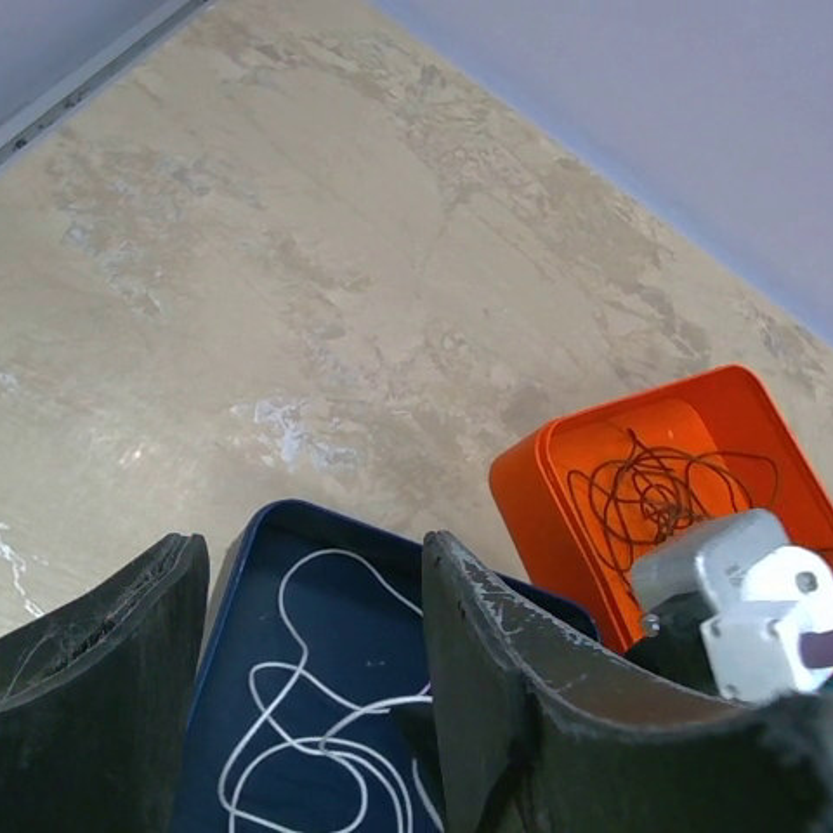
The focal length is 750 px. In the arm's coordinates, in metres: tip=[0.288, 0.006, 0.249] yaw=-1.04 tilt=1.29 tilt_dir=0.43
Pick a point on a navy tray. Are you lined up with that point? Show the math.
Navy tray: pixel (358, 625)
Where the gripper would land if lowered straight down: (170, 680)
Offset right in the picture: about 0.093 m
Offset up in the picture: about 0.030 m
Picture right, in the arm's axes = (cos(yaw), sin(yaw)) = (cos(-1.04), sin(-1.04)) = (0.506, -0.862)
Picture up, in the arm's axes = (-sin(yaw), cos(yaw)) = (0.862, 0.506)
Move = offset right * picture right + offset up * picture up = 0.093 * (0.506, -0.862) + 0.030 * (0.862, 0.506) = (0.073, -0.065) m
Target = tip + move = (0.288, 0.006) + (0.073, -0.065) = (0.361, -0.059) m
Distance to move = sqrt(0.073^2 + (-0.065)^2) = 0.098 m
Lined up (within 0.02 m)? 0.098 >= 0.02, so no
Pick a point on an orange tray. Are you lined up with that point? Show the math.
Orange tray: pixel (705, 415)
Where the gripper would land if lowered straight down: (170, 680)
Offset right in the picture: about 0.343 m
Offset up in the picture: about 0.184 m
Picture right, in the arm's axes = (cos(yaw), sin(yaw)) = (cos(-1.04), sin(-1.04)) = (0.506, -0.862)
Picture up, in the arm's axes = (-sin(yaw), cos(yaw)) = (0.862, 0.506)
Move = offset right * picture right + offset up * picture up = 0.343 * (0.506, -0.862) + 0.184 * (0.862, 0.506) = (0.332, -0.203) m
Target = tip + move = (0.288, 0.006) + (0.332, -0.203) = (0.620, -0.197) m
Distance to move = sqrt(0.332^2 + (-0.203)^2) = 0.389 m
Lined up (within 0.02 m)? 0.389 >= 0.02, so no
